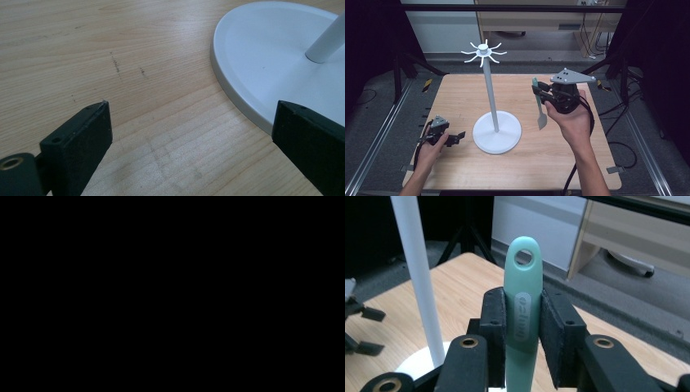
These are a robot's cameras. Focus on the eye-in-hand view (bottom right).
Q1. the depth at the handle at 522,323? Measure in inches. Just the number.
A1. 4.1

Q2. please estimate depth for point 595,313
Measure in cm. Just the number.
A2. 145.9

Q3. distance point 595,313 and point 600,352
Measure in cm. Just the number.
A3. 147.2

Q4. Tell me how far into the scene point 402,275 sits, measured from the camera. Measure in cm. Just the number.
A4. 158.7

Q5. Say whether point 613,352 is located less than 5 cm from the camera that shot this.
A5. no

